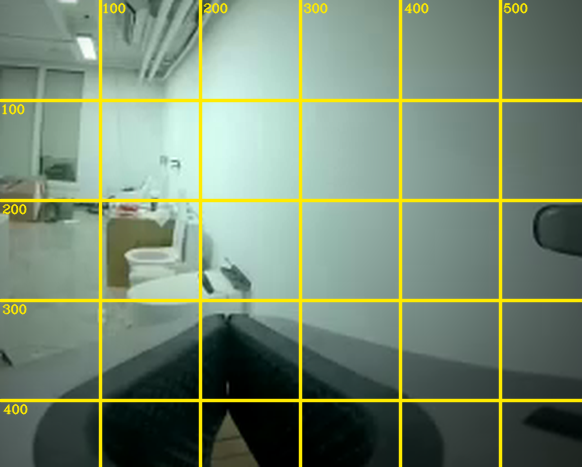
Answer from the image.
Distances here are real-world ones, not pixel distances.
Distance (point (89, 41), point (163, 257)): 10.7 ft
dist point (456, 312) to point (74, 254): 12.4 ft
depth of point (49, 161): 14.8 ft
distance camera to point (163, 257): 8.7 ft
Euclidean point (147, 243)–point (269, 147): 5.6 ft
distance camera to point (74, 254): 11.1 ft
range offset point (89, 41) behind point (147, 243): 1.9 ft
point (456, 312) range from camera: 2.8 ft
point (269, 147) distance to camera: 5.9 ft
